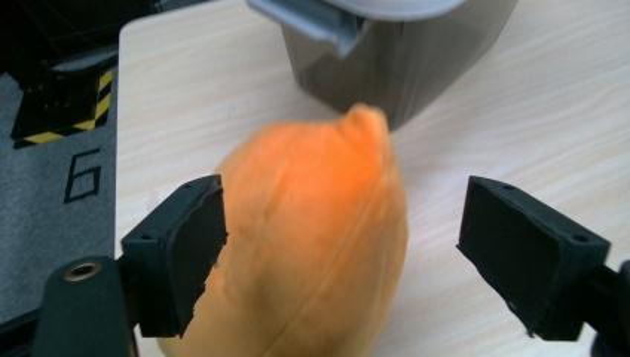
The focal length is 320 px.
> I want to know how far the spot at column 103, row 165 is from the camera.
1.125 meters
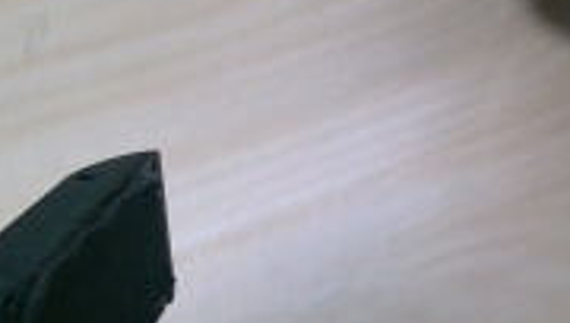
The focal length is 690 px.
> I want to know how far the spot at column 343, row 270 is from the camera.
0.176 meters
